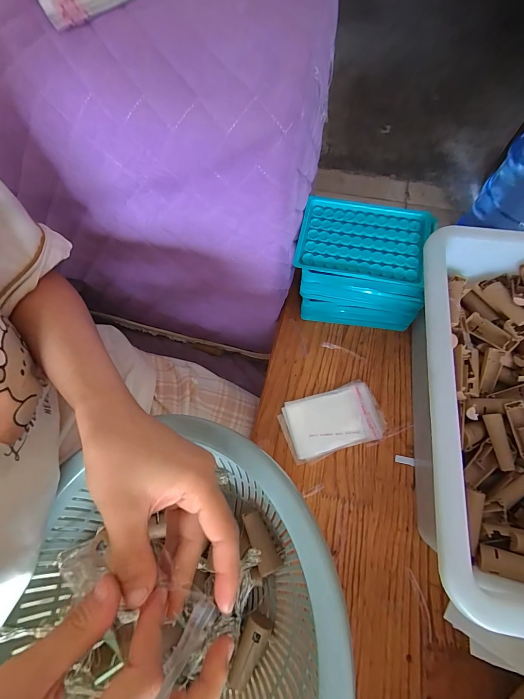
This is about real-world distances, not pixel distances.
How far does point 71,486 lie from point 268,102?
0.354 m

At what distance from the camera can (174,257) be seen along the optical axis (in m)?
0.361

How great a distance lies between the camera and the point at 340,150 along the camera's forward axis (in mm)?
1185

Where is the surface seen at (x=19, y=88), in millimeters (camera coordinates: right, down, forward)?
(-196, -211, 261)

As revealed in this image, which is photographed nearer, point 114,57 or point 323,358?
point 114,57

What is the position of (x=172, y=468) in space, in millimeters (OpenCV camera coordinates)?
(-50, 67, 181)

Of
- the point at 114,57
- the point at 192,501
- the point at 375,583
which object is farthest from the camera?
the point at 375,583

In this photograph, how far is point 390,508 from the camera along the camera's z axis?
33.3 cm

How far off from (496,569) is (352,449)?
14.7 cm

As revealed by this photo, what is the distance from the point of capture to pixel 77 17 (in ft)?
0.814

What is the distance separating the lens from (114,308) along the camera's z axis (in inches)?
19.56

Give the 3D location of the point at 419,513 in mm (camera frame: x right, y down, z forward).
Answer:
(160, 166, 327)

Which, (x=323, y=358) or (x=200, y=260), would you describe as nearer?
(x=200, y=260)

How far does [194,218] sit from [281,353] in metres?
0.182

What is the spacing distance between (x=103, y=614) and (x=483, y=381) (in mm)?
353

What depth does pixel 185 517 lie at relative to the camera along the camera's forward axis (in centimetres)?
18.9

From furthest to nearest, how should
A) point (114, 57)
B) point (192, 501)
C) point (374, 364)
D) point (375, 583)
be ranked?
1. point (374, 364)
2. point (375, 583)
3. point (114, 57)
4. point (192, 501)

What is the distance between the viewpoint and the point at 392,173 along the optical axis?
112.6 centimetres

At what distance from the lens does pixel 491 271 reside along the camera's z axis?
1.084 ft

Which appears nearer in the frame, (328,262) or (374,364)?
(328,262)

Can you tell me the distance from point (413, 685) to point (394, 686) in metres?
0.016

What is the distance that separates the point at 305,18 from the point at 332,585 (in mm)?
390

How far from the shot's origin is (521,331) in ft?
1.003
